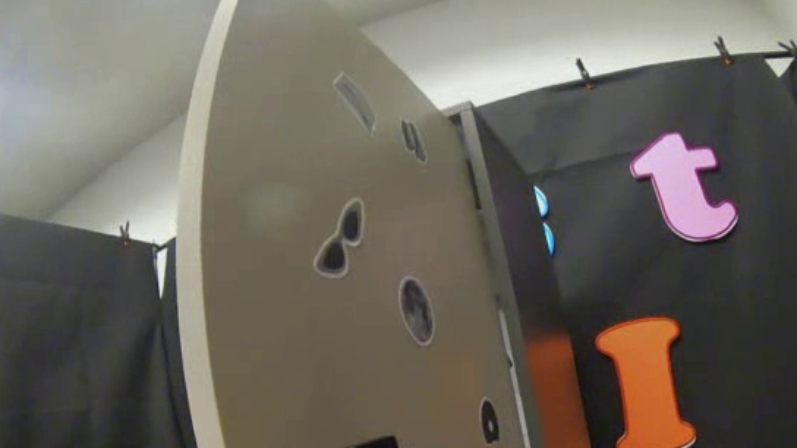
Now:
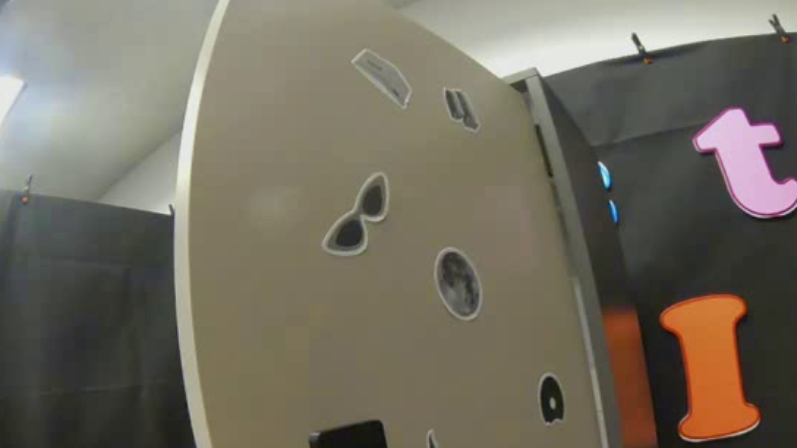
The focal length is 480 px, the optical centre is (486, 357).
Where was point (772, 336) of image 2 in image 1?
[706, 356]
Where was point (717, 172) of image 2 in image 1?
[652, 197]
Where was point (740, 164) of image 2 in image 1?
[675, 189]
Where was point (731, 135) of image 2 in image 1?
[668, 160]
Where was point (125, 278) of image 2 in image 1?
[76, 300]
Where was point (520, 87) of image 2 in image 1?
[456, 120]
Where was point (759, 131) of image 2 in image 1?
[696, 155]
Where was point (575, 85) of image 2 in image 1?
[514, 113]
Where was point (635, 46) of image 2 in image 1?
[579, 71]
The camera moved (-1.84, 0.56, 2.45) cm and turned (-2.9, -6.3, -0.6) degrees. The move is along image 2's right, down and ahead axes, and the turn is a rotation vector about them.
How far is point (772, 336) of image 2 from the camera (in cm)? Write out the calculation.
Same point in image 1: (706, 356)
Lens distortion: too large to triangulate
Depth ~ 81.6 cm
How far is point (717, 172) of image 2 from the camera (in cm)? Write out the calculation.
Same point in image 1: (652, 197)
Lens distortion: too large to triangulate
Depth ~ 84.9 cm
